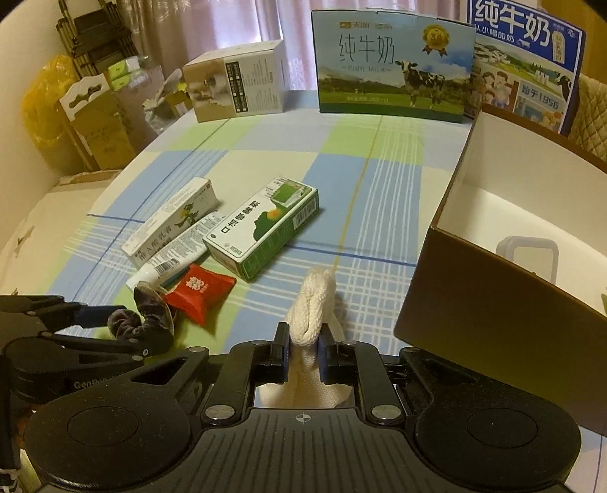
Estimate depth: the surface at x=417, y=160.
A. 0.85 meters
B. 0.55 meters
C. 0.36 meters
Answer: C
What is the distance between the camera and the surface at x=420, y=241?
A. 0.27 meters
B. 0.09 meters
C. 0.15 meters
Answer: A
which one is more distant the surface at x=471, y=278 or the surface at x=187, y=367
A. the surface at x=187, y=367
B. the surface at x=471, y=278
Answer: B
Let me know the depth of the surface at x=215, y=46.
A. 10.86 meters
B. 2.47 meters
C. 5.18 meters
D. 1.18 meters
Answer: D
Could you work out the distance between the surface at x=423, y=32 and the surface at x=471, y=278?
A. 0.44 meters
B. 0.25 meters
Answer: A
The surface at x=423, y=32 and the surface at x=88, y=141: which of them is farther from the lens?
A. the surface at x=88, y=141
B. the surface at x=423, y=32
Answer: A
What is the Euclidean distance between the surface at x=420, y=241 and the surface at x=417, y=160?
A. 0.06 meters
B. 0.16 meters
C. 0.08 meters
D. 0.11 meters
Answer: B
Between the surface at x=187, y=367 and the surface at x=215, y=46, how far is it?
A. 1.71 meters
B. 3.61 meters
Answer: A
